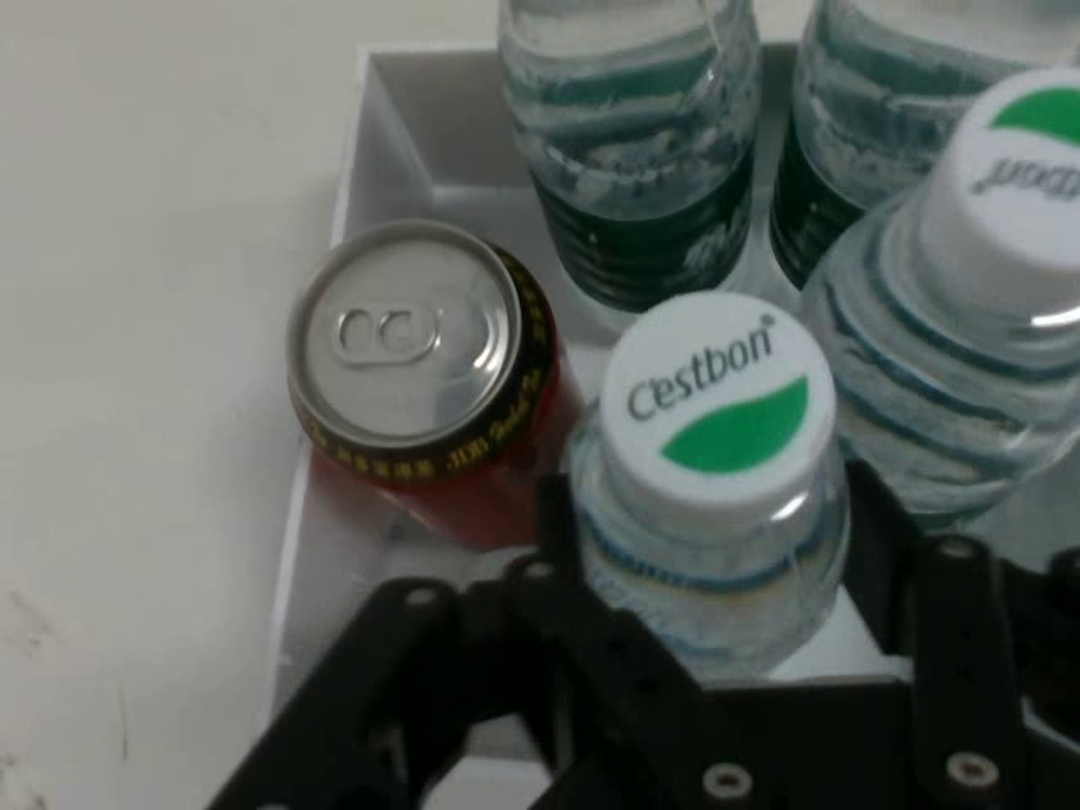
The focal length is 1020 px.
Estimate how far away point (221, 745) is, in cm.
32.3
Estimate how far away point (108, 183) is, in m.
0.392
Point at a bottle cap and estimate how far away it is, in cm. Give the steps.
Position in the image: (718, 397)
Edges: (603, 442), (830, 377)
Size in the image = sqrt((830 - 603)^2 + (442 - 377)^2) = 236 px
Actual size ≈ 3.4 cm
Depth = focal length * actual size / size in the image = 1020 * 3.4 / 236 = 14.7 cm
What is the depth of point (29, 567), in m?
0.351
